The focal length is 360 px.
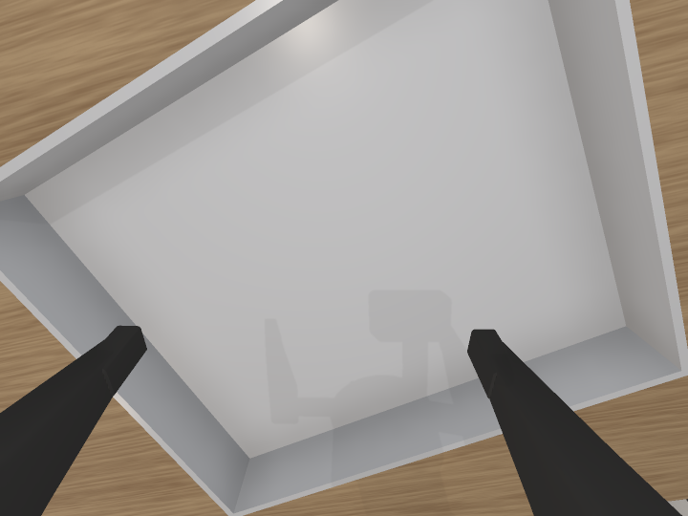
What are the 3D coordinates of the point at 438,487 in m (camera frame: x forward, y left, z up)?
(0.320, -0.085, -0.207)

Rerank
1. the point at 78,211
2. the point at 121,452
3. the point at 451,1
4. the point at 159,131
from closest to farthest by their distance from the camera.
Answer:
the point at 451,1 → the point at 159,131 → the point at 78,211 → the point at 121,452

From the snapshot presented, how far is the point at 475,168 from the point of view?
0.678 feet

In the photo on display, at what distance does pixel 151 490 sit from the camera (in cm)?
33.1

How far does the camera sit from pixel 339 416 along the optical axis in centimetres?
28.5

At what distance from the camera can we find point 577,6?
6.18 inches

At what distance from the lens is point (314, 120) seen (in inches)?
7.82

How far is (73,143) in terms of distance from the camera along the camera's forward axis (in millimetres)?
174

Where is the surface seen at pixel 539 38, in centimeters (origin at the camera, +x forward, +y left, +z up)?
(18.1, -9.9, 11.1)

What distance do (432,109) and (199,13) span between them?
0.131 m

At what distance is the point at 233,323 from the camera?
0.253 metres

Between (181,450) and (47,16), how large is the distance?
269 mm

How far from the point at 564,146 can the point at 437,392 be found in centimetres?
18.8

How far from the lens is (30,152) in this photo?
0.165m

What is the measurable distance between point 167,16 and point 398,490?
1.280 ft

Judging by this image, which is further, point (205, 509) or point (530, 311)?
point (205, 509)

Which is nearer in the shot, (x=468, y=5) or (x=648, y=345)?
(x=468, y=5)
